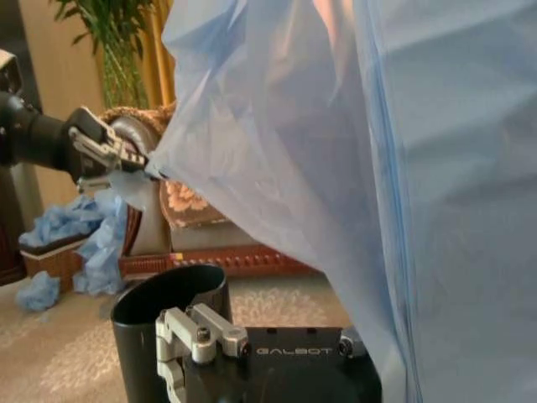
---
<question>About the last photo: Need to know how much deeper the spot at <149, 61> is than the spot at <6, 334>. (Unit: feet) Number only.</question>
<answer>4.7</answer>
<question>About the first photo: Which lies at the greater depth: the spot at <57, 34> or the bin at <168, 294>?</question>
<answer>spot at <57, 34></answer>
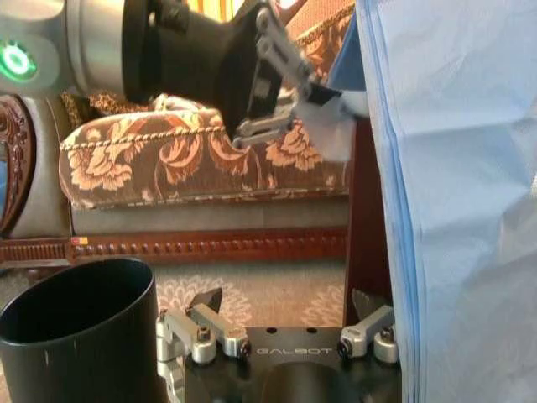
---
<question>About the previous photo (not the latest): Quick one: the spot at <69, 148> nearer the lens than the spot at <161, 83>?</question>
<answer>Yep.</answer>
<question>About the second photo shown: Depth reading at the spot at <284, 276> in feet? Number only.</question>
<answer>3.3</answer>
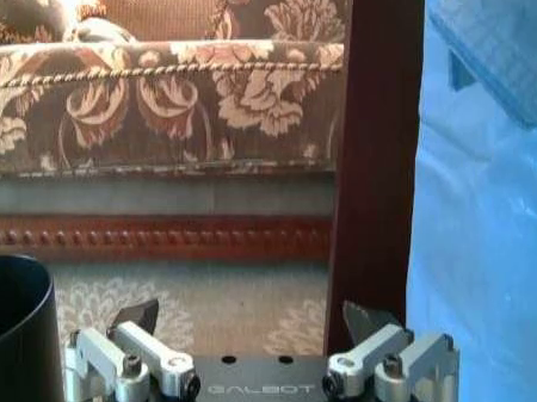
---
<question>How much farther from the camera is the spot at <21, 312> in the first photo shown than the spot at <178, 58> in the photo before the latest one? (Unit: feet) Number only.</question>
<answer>3.6</answer>
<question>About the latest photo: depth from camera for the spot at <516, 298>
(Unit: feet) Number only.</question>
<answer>0.8</answer>
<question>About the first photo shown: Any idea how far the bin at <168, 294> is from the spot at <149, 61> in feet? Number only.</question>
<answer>8.0</answer>
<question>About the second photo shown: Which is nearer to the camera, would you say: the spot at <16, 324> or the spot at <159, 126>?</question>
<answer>spot at <16, 324></answer>
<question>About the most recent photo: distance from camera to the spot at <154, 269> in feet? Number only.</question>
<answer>3.4</answer>
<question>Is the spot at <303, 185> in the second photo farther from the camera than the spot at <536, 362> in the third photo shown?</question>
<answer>Yep.</answer>
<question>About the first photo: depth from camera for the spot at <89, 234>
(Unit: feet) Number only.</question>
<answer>5.0</answer>
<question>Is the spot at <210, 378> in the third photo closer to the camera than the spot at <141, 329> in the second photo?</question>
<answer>Yep.</answer>
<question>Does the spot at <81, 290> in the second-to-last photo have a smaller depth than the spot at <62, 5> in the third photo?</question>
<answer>Yep.</answer>
